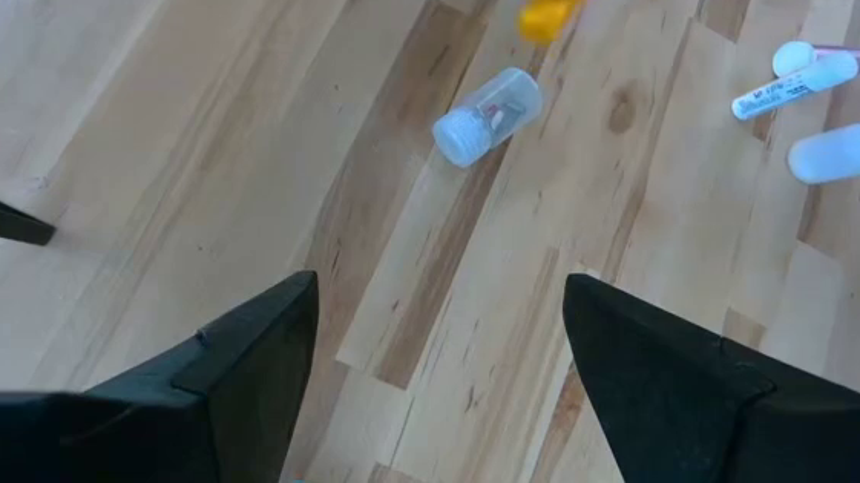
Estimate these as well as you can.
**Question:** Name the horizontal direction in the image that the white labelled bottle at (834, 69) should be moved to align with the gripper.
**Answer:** left

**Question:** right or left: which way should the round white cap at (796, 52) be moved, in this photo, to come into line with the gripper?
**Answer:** left

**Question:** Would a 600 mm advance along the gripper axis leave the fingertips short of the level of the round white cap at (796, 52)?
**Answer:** nope

